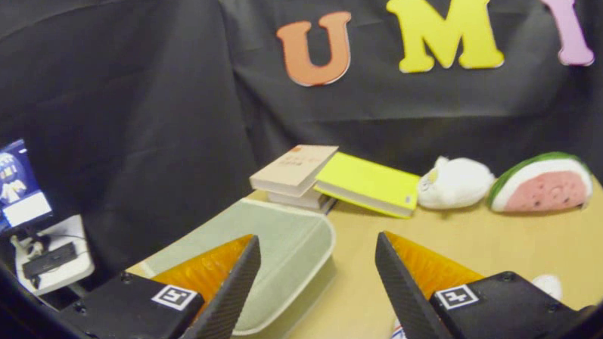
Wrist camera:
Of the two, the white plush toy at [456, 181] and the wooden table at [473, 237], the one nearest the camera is the wooden table.
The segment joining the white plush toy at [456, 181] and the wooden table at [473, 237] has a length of sixteen centimetres.
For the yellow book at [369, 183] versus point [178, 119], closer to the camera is the yellow book at [369, 183].
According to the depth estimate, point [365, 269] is forty-two centimetres from the camera.
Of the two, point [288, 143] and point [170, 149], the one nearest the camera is point [170, 149].
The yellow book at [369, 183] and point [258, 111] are seventy-two centimetres apart.
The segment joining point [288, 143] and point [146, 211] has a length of seventy-three centimetres.
